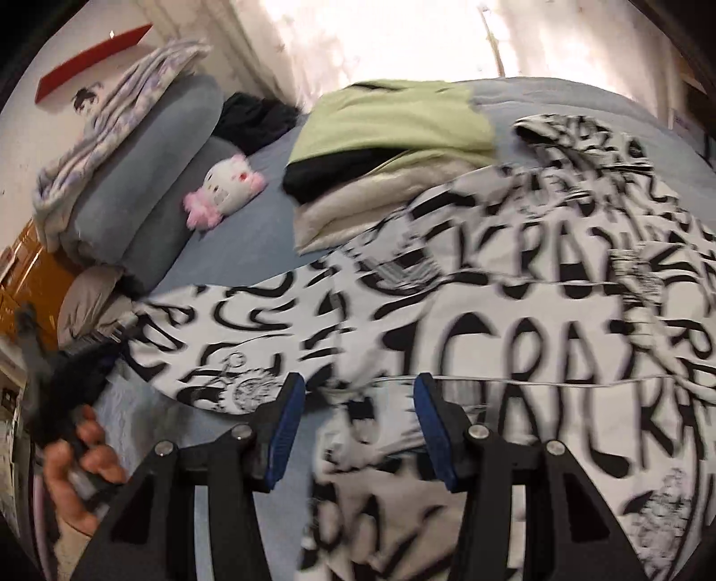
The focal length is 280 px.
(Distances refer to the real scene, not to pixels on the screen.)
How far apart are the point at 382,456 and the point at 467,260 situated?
20.1cm

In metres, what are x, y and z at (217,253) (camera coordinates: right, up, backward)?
(-0.295, 0.114, -0.513)

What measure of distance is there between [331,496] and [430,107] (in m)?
0.40

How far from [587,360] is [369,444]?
199 mm

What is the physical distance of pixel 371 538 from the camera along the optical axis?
0.14 m

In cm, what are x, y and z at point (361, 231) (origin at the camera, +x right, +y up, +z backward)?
(0.4, 9.6, -33.2)

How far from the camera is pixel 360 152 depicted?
0.894 feet

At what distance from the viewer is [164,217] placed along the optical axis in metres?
0.56

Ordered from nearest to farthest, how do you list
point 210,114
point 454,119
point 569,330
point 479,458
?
point 479,458
point 569,330
point 454,119
point 210,114

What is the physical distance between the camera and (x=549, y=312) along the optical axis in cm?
20.6

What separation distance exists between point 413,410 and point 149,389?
40.7cm

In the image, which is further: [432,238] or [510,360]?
[432,238]

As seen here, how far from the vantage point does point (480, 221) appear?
27.1 centimetres

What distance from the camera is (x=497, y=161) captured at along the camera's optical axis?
0.25 meters

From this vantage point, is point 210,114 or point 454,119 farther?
point 210,114

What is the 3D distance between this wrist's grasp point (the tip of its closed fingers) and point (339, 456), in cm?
9.9

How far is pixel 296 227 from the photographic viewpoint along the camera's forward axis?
372mm

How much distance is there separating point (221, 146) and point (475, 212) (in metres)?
0.85

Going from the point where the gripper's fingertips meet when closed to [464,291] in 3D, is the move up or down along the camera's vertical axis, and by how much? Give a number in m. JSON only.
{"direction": "up", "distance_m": 0.052}

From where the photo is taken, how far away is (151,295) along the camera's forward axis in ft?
1.84

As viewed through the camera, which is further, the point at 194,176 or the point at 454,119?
the point at 194,176

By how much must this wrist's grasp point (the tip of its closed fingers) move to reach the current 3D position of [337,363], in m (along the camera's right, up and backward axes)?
(-0.017, -0.006, -0.077)

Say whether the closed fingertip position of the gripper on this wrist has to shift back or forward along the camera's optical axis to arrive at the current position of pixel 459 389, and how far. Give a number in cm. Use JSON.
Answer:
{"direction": "forward", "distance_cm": 6.2}

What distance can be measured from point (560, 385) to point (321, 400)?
0.682ft

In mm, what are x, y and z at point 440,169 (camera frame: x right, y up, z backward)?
(89, 150, -260)

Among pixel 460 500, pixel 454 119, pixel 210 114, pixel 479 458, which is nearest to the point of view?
pixel 479 458

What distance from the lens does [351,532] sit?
5.78 inches
